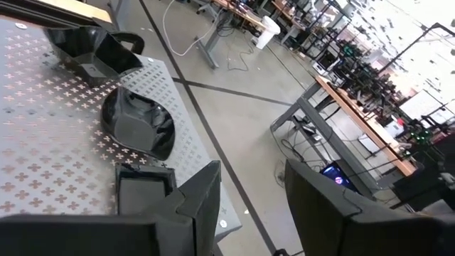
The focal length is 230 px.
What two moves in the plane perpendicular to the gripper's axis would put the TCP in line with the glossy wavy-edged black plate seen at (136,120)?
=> Left: 12.0 cm, down: 3.0 cm.
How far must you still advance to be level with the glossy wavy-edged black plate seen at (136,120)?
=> 16.2 cm.
